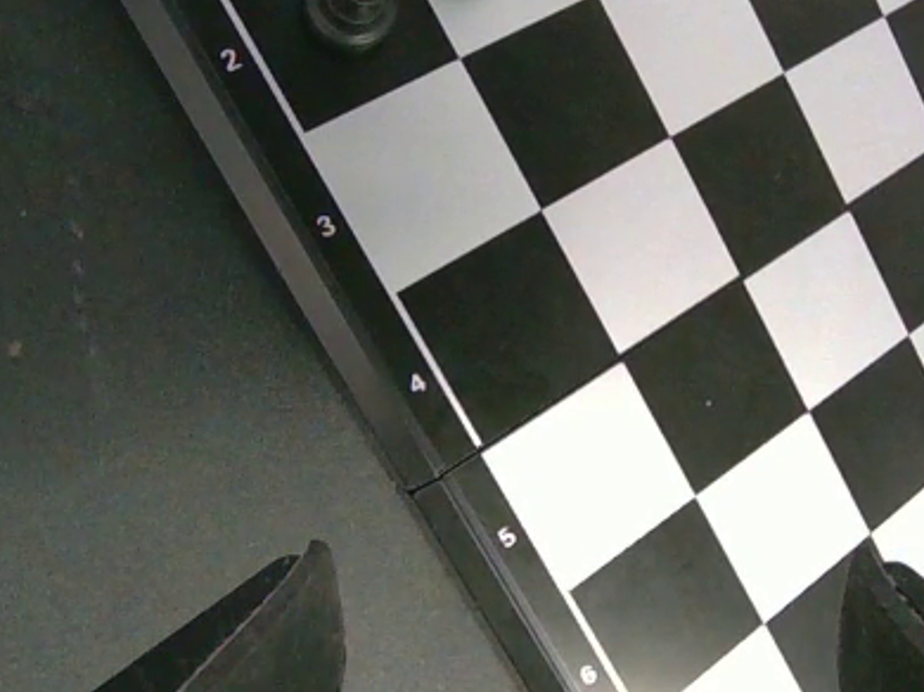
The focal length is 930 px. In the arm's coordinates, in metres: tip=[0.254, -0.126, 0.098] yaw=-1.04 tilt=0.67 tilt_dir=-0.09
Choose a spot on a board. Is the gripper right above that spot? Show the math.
Board: at (775, 259)
Going straight down, the gripper lands at: (417, 504)
Error right in the image ≈ 0.074 m
Error up in the image ≈ 0.047 m
Image right, in the arm's axes = (cos(yaw), sin(yaw)) = (cos(-1.04), sin(-1.04)) = (0.506, -0.862)
Image up, in the arm's axes = (-sin(yaw), cos(yaw)) = (0.862, 0.506)
Move = error right × image right + error up × image up = 0.074 × (0.506, -0.862) + 0.047 × (0.862, 0.506) = (0.078, -0.040) m
Target = tip + move = (0.254, -0.126) + (0.078, -0.040) = (0.332, -0.166) m
Distance to move = √(0.078² + (-0.040)²) = 0.088 m
Lined up (within 0.02 m)? 0.088 ≥ 0.02, so no
